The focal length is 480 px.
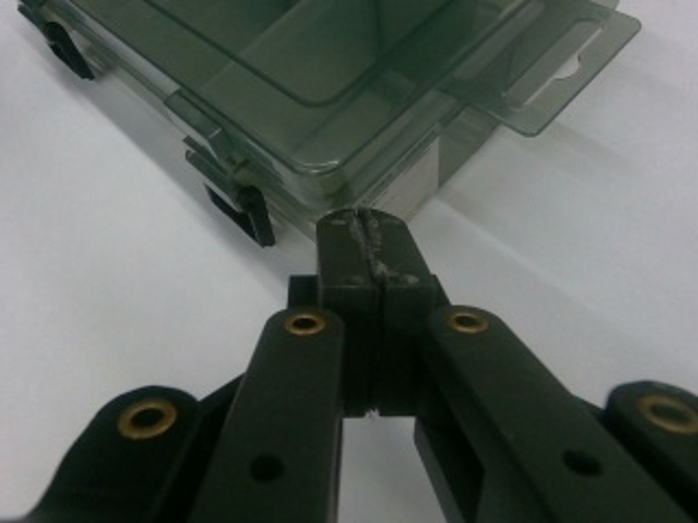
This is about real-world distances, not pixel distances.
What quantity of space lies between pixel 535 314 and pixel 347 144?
6.6 cm

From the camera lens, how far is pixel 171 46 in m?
0.120

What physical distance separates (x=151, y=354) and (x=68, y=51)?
0.125 m

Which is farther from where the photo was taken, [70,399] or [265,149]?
[70,399]

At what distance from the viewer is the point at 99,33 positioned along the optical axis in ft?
0.453

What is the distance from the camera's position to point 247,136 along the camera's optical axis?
0.337 feet

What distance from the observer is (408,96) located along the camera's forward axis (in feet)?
0.321

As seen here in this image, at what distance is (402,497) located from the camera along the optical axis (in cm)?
10.8

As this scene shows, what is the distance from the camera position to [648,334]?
116 millimetres

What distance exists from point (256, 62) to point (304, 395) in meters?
0.086

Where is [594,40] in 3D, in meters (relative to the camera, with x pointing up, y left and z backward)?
(0.052, -0.058, -0.114)

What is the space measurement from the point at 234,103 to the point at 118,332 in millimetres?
78

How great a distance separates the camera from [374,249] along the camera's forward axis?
8.9cm

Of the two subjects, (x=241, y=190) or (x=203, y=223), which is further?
(x=203, y=223)

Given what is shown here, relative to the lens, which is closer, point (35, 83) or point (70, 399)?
point (70, 399)

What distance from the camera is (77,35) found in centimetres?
17.4

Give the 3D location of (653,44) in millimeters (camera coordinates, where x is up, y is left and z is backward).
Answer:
(69, -97, -155)

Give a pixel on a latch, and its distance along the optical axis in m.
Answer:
(247,212), 0.123 m
